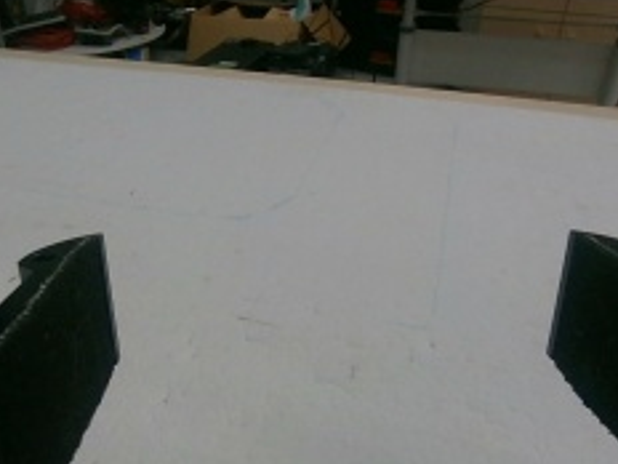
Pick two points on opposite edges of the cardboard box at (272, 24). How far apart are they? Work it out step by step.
True size ≈ 66.9 cm
Edge pixels: (191, 31), (337, 20)
Apparent size = √((337 - 191)² + (31 - 20)²) = 146 px
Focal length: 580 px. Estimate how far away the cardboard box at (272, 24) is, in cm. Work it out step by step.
Distance = focal length · true size / apparent size = 580 · 66.9 / 146 = 265.8 cm
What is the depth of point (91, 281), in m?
0.100
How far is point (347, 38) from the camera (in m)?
2.694
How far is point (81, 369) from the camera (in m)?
0.094
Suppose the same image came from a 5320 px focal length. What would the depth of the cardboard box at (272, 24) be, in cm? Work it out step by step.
Distance = focal length · true size / apparent size = 5320 · 66.9 / 146 = 2437.7 cm
